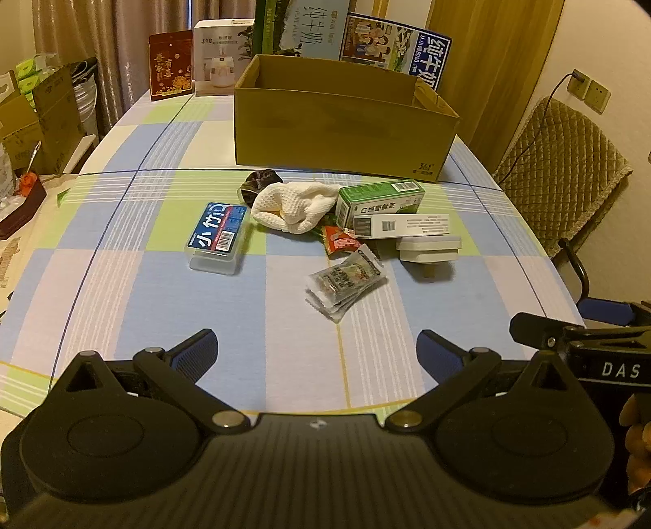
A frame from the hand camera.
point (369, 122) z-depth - 0.397 m.
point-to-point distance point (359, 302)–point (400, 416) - 0.257 m.
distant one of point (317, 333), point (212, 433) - Point (317, 333).
